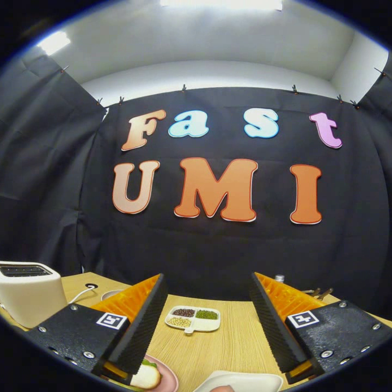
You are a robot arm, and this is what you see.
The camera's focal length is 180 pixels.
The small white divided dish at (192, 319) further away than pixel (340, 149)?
no
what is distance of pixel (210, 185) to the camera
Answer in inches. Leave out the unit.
32.4
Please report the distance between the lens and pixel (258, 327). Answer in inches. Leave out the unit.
13.1
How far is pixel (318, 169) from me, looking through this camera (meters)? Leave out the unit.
0.727
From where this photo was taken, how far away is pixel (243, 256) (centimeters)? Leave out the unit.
70.0
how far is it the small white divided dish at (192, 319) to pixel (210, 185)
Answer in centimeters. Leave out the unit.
63.1
